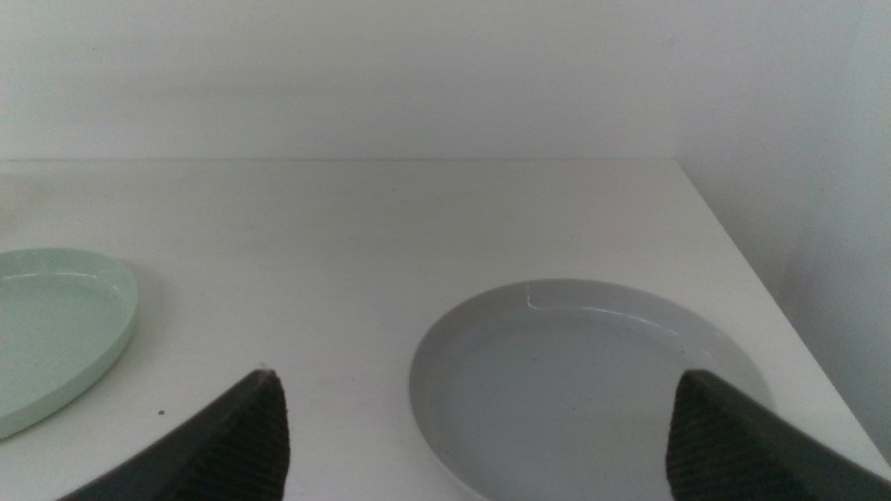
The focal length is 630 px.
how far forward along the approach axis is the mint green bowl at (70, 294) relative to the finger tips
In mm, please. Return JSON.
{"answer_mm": 285}
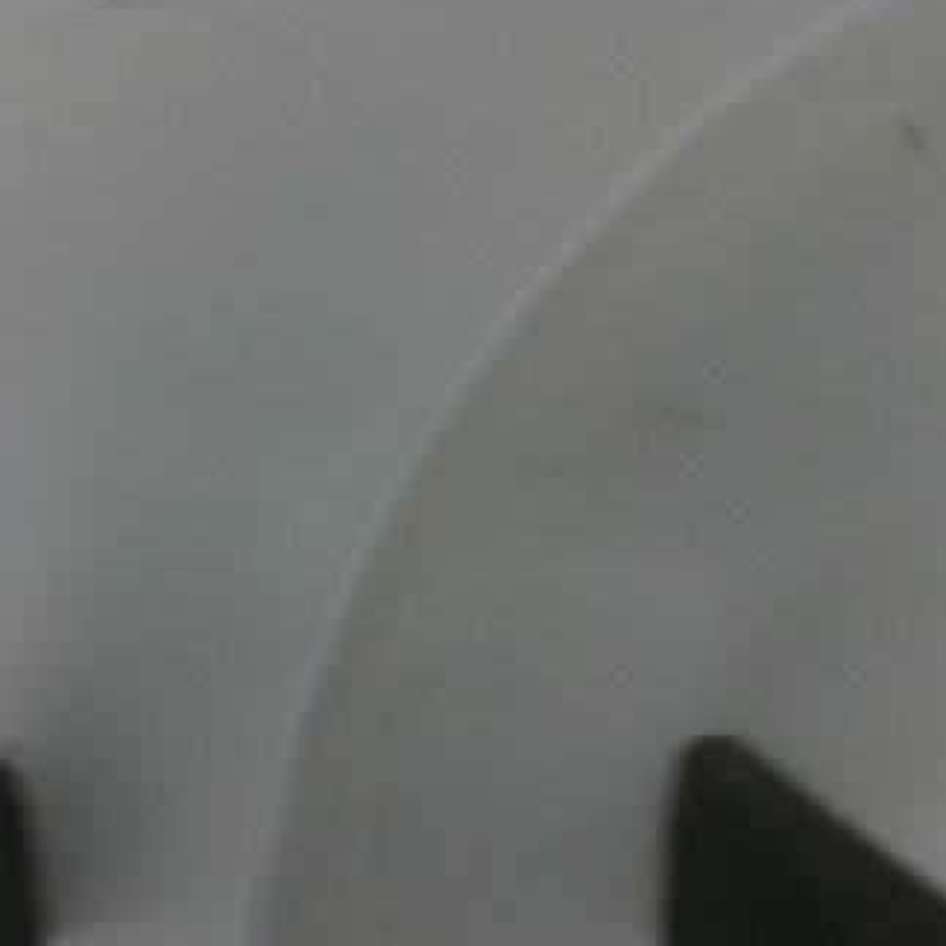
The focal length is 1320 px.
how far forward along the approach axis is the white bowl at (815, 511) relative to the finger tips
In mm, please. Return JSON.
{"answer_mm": 18}
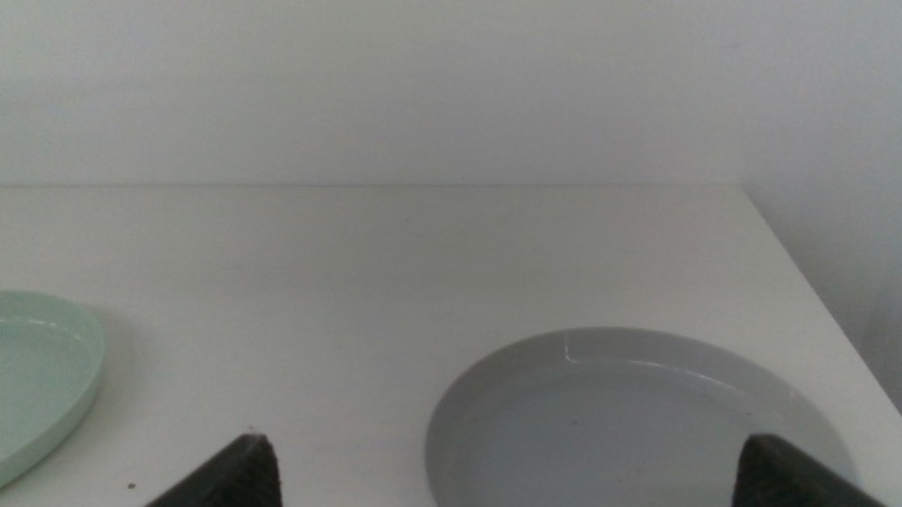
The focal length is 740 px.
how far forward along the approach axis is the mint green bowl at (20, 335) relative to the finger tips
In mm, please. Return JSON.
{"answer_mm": 293}
